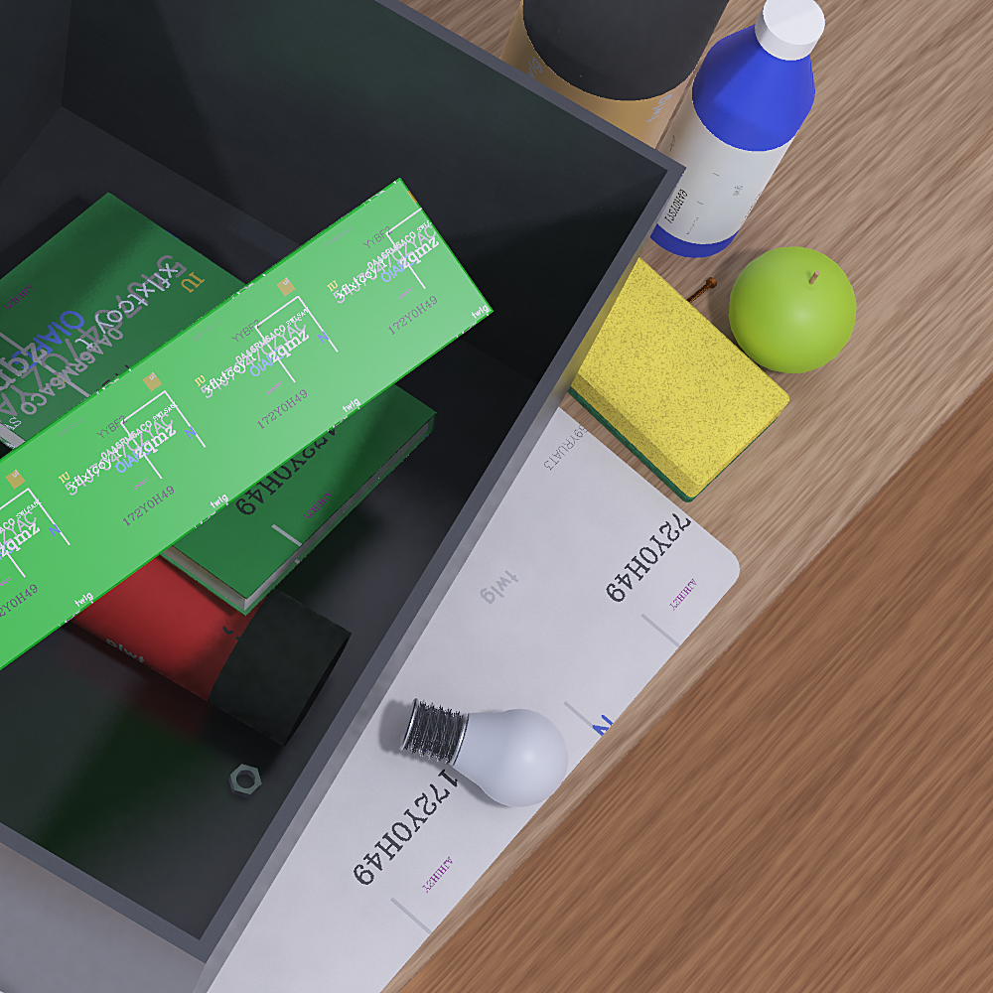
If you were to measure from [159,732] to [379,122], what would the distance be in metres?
0.30

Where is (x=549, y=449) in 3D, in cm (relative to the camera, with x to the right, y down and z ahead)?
(2.6, -2.4, 125.2)

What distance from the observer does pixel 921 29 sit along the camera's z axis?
141.0cm

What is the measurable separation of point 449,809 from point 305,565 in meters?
0.14

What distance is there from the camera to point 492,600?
1.21 metres

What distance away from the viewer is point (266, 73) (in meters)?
1.16

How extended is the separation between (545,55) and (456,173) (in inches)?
2.73

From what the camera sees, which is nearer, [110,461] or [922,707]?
[110,461]

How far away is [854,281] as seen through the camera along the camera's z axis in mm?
1333

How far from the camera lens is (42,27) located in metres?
1.17

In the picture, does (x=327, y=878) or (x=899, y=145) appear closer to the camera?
(x=327, y=878)

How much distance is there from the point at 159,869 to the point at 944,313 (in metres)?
0.52

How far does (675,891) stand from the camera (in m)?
1.88

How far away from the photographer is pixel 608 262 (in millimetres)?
1145

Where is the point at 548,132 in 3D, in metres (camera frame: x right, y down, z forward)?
(0.023, -0.158, 1.087)

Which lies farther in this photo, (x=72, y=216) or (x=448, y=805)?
(x=72, y=216)

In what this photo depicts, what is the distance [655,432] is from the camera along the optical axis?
1.24m
